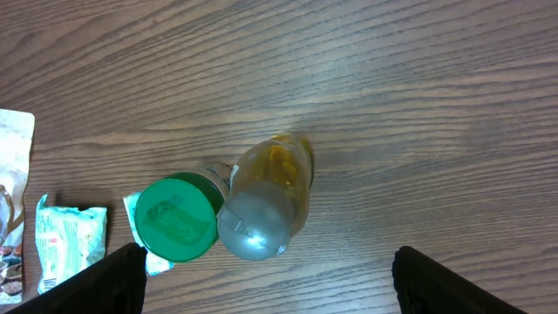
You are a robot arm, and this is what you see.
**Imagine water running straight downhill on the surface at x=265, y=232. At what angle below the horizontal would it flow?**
25°.

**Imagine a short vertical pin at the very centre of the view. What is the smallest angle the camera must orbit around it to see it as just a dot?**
11°.

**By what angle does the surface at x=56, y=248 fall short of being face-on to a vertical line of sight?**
9°.

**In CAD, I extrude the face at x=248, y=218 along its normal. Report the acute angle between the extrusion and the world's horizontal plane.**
69°.

